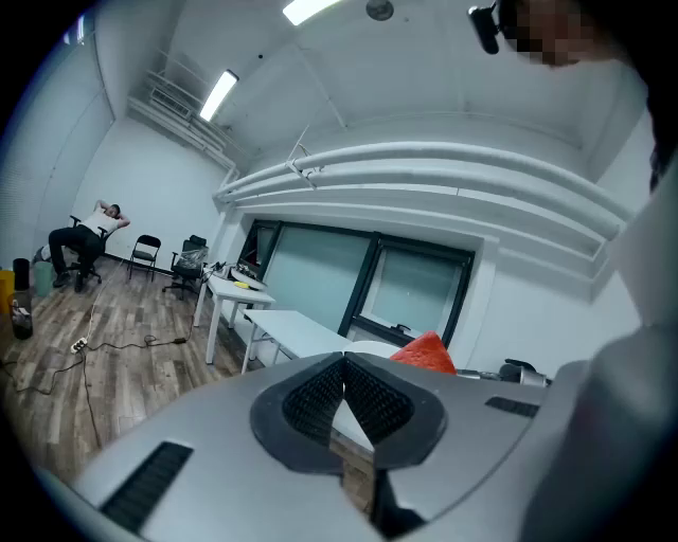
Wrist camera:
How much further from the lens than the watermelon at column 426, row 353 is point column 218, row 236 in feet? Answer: 9.2
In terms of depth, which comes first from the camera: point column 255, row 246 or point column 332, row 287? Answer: point column 332, row 287
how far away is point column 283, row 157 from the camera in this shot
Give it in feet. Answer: 7.3
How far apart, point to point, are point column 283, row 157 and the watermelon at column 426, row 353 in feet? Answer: 9.9
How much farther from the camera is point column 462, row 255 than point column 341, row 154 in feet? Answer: 0.6
